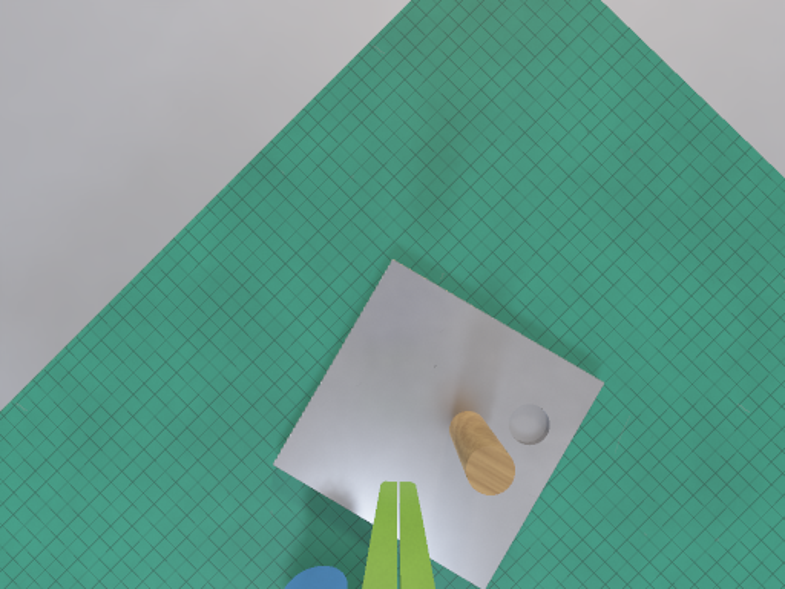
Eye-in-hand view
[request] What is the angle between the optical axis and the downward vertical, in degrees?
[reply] 1
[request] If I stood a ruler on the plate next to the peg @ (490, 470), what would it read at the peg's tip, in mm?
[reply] 43
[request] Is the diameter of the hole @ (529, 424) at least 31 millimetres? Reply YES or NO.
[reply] NO
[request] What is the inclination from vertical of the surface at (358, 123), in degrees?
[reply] 90
